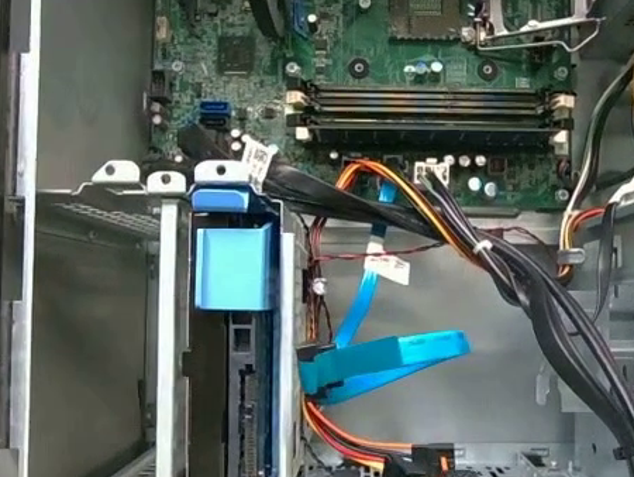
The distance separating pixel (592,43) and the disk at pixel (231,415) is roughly two hundred eighty-four millimetres.
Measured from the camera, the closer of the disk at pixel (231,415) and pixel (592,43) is the disk at pixel (231,415).
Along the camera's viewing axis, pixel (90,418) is two hundred fifty-four millimetres out.
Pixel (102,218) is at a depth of two hundred forty-nine millimetres.
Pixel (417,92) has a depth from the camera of three hundred twenty millimetres.
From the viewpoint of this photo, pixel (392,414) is three hundred twenty-six millimetres away.
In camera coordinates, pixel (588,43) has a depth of three hundred fifteen millimetres.
